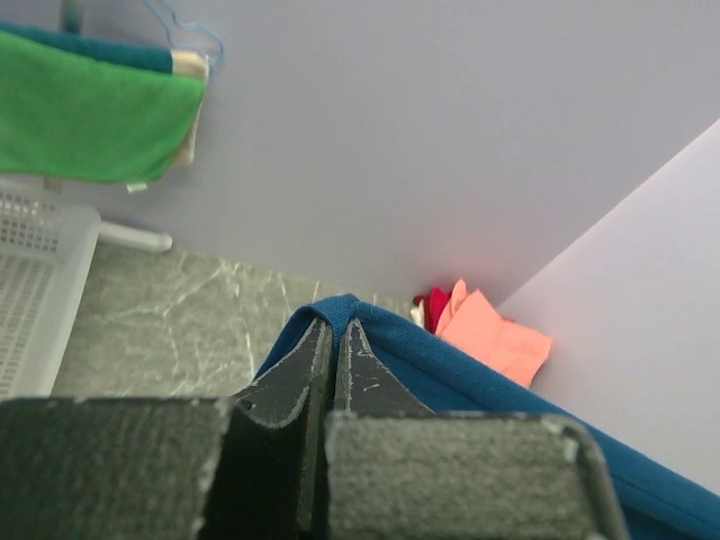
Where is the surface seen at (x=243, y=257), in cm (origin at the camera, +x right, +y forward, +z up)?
(-22.9, 88.0, 3.2)

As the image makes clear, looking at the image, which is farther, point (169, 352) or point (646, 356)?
point (646, 356)

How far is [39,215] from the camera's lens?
0.651 metres

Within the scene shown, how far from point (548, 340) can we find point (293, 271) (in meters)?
0.596

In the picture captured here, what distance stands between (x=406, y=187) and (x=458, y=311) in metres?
0.317

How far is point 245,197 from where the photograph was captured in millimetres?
779

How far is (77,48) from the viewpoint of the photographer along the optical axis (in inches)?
18.64

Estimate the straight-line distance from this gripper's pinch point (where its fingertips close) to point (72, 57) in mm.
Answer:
499

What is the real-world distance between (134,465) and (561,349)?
109.0 centimetres

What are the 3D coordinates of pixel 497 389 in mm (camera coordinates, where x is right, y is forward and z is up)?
(60, 188, -50)

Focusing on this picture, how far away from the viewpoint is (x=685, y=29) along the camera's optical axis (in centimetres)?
69.1

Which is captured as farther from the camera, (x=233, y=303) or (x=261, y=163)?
(x=233, y=303)

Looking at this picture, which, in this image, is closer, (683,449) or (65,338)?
(65,338)

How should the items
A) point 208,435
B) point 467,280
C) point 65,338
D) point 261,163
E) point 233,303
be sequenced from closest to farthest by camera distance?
point 208,435, point 65,338, point 261,163, point 233,303, point 467,280

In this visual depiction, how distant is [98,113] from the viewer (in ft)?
1.691

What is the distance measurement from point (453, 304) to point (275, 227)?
17.22 inches

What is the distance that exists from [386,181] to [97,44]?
47.9 centimetres

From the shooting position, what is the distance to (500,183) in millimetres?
862

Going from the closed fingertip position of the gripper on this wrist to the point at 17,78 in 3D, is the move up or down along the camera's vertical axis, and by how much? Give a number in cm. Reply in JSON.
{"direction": "up", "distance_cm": 21.6}

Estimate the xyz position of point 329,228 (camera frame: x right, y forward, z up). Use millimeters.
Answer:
(-58, 868, 86)

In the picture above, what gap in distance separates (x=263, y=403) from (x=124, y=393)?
63.1 centimetres

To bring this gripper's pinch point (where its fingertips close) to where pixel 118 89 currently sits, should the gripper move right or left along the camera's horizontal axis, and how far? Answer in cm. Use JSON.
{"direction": "left", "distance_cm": 27.3}

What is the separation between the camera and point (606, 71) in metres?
0.721

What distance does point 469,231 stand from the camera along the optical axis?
94.7 cm

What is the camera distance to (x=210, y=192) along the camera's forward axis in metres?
0.758

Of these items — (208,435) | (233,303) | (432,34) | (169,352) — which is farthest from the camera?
(233,303)

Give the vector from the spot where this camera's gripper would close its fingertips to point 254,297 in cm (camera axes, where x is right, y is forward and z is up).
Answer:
(-19.2, 69.2, -2.9)
